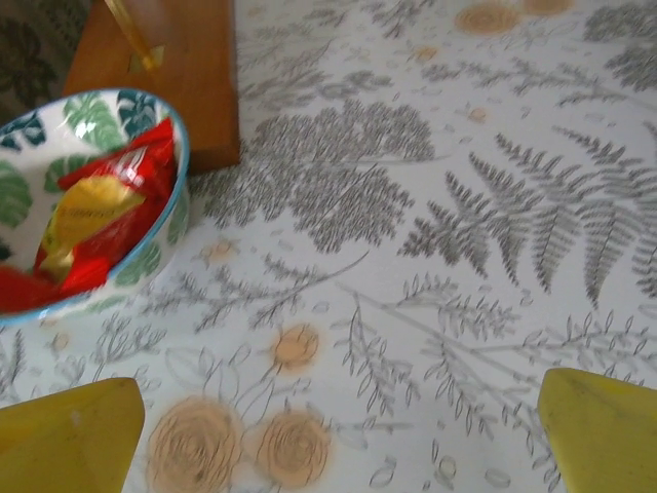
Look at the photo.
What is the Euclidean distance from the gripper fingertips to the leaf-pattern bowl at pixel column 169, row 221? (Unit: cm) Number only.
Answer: 10.7
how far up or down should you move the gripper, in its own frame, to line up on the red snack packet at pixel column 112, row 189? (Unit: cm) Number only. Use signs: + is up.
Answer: 1.5
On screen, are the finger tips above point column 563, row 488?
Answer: yes
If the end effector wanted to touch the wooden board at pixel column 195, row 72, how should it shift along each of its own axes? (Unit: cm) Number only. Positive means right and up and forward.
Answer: [-9.4, 6.1, 22.1]
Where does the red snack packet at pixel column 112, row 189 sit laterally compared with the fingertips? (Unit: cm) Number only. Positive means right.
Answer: -10.4
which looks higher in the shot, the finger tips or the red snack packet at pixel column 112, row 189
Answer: the red snack packet at pixel column 112, row 189
